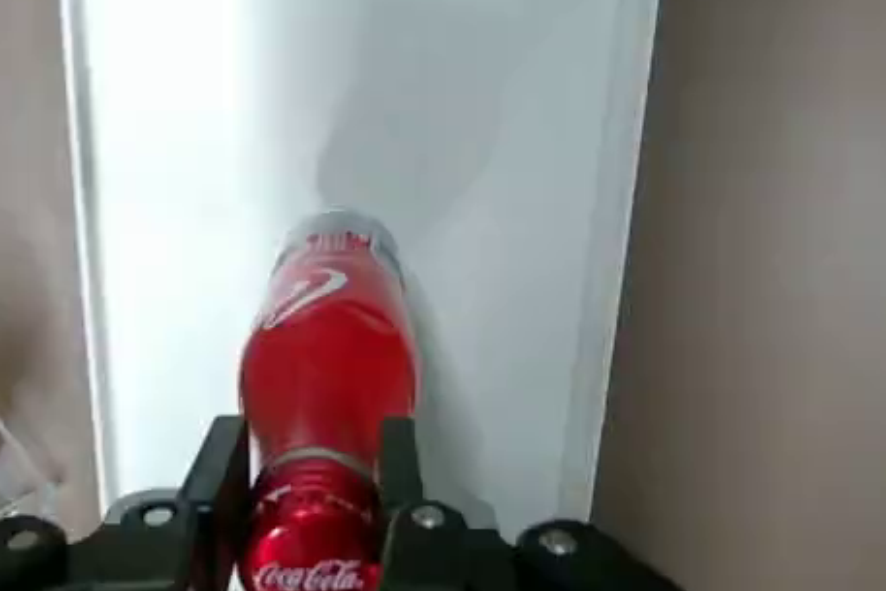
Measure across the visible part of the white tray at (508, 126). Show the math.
Real size ≈ 28.1 cm
Edges: (73, 193), (631, 216)
Size in the image = sqrt((631 - 73)^2 + (216 - 193)^2) = 558 px
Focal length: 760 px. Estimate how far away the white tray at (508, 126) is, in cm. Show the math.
Distance = focal length * real size / size in the image = 760 * 28.1 / 558 = 38.3 cm
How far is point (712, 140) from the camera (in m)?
0.380
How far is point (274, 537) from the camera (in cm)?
13.9
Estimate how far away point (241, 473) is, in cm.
14.0
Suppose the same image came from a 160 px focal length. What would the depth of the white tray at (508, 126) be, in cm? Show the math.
Distance = focal length * real size / size in the image = 160 * 28.1 / 558 = 8.1 cm
